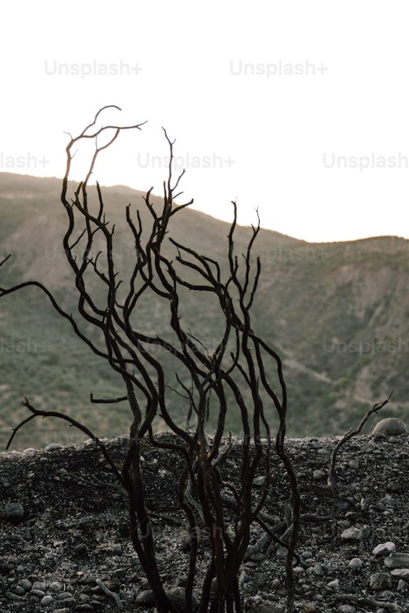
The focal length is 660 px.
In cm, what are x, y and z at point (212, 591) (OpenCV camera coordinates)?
(4, 134, 313)

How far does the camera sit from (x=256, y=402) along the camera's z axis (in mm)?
2431

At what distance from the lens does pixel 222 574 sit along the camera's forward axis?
258 centimetres

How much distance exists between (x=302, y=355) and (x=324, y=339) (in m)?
1.88

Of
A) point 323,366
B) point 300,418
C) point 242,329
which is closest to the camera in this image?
point 242,329

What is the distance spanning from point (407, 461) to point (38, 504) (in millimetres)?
2506

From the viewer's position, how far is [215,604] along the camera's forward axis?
267cm

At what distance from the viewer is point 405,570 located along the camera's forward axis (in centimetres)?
326

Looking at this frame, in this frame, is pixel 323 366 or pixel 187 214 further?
pixel 187 214

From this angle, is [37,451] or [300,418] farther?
[300,418]

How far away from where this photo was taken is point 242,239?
44.5m

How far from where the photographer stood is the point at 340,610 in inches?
118

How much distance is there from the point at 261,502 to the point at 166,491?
1.71 meters

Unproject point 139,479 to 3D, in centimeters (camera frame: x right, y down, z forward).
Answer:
(-26, 71, 271)

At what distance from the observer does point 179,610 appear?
287 centimetres

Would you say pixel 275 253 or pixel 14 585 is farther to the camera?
pixel 275 253

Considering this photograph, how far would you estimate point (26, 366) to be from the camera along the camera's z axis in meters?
24.6

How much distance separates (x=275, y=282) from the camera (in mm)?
38752

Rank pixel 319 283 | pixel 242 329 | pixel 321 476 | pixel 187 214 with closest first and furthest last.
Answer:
1. pixel 242 329
2. pixel 321 476
3. pixel 319 283
4. pixel 187 214

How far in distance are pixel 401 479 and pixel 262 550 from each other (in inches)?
49.4

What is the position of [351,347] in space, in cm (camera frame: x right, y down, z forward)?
(697, 193, 3082)

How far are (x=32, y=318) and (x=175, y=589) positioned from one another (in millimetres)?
29138

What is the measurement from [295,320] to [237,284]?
32331mm
